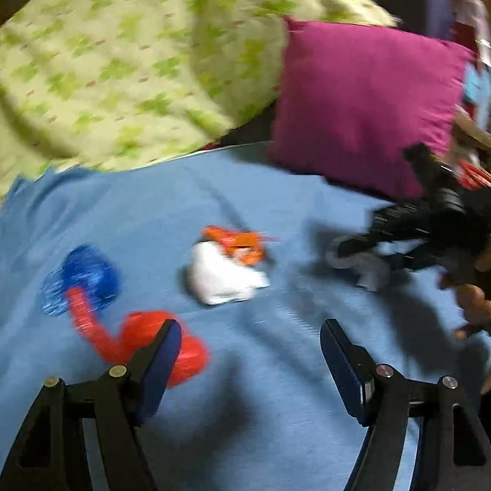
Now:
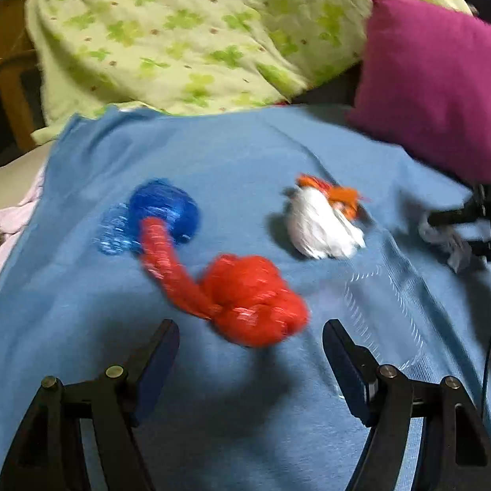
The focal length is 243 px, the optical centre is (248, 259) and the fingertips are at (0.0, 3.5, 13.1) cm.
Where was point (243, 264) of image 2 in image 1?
[148, 319]
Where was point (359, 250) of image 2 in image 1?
[262, 290]
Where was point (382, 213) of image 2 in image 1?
[290, 249]
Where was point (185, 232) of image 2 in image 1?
[107, 294]
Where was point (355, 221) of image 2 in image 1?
[259, 263]
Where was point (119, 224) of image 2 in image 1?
[57, 288]
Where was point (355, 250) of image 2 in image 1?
[258, 291]
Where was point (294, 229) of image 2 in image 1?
[194, 281]
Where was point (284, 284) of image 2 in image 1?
[185, 332]
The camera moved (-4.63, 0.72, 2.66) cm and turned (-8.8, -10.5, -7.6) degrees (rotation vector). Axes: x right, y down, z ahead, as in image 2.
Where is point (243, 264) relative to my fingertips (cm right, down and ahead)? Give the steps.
Match in image 1: (148, 319)
Lens distortion: too large to triangulate
Depth by eye ≈ 16.5 cm
Right of the camera = (x − centre x) × depth / focal length = (243 − 248) × 16.5 / 243 = -0.3 cm
Down from the camera = (y − centre y) × depth / focal length = (264 − 259) × 16.5 / 243 = 0.3 cm
From the fingertips = (right, down, depth) − fingertips = (-0.3, 0.3, 16.5) − (0.0, 3.5, 13.1) = (-0.3, -3.2, 3.4) cm
Between the fingers? no
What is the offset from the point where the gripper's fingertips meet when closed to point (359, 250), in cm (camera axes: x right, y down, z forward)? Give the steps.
Match in image 1: (262, 290)
Lens distortion: too large to triangulate
Depth by eye ≈ 20.9 cm
Right of the camera ≈ 10.2 cm
Down from the camera ≈ -0.9 cm
From the fingertips = (right, down, depth) − fingertips = (10.2, -0.9, 20.9) − (0.0, 3.5, 13.1) = (10.2, -4.4, 7.8) cm
Between the fingers? no
